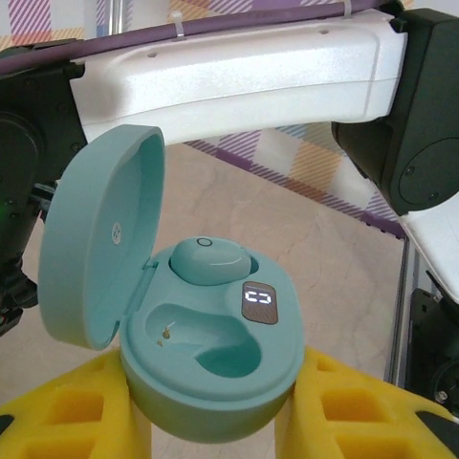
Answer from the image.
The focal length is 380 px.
Would the lid need a longer hook than the earbud at x=201, y=260 to pull it in to the camera? Format: JSON
Answer: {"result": "no"}
Suppose a depth-based mist overlay is applied to the picture. Which of the lid or the earbud at x=201, y=260 would be hidden more by the mist? Format: JSON
Answer: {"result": "the earbud"}
From the camera's angle, does the earbud at x=201, y=260 head right if it's pushed at the lid? Format: JSON
Answer: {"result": "no"}
To start with the rightmost of the two items in the image, which should the arm pick up, the lid or the earbud at x=201, y=260? Format: JSON
Answer: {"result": "the earbud"}
